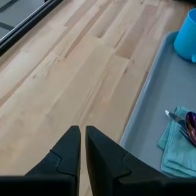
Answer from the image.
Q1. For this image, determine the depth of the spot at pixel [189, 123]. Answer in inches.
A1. 15.0 inches.

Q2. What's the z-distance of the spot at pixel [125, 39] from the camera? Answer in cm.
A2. 55.1 centimeters.

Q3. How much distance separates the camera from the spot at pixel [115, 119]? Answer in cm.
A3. 38.9 centimeters.

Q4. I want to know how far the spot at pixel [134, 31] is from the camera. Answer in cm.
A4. 57.9 centimeters.

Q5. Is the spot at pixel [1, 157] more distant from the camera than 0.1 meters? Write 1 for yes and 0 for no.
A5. 1

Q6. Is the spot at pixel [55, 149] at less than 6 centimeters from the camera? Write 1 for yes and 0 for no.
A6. 0

